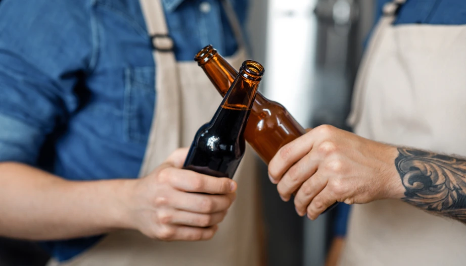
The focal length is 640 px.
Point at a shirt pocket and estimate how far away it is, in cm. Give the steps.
Location: (139, 103)
Endpoints: (137, 142), (141, 66)
Size in pixels = √((141 - 137)² + (142 - 66)²) = 76 px
Physical size ≈ 11.0 cm
Depth = focal length · physical size / size in pixels = 640 · 11.0 / 76 = 92.6 cm
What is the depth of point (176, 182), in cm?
74.1
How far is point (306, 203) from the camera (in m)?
0.736
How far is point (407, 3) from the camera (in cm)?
91.3
